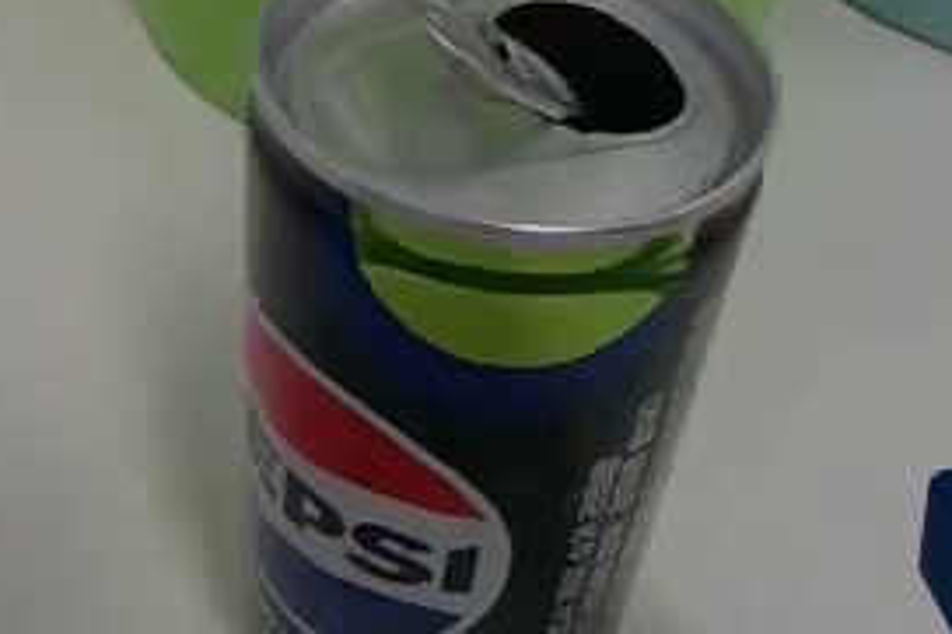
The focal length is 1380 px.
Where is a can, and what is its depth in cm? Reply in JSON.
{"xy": [495, 243], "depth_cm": 11.8}
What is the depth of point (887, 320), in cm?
25.6
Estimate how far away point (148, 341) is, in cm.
23.9
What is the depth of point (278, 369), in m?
0.142
